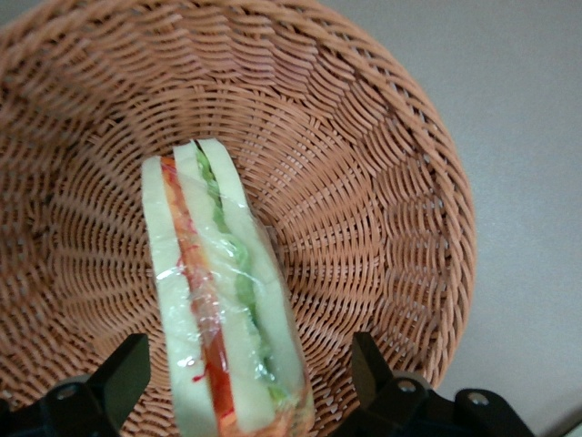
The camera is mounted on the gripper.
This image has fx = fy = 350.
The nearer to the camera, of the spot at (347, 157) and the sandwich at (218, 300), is the sandwich at (218, 300).
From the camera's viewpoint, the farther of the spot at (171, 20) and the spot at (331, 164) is the spot at (331, 164).
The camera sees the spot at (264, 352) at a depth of 5.1in.
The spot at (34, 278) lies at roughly 8.7in from the camera.
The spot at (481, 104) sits 8.6in from the camera.
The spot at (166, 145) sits 8.3in from the camera.
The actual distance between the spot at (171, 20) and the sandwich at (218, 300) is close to 5.3in.
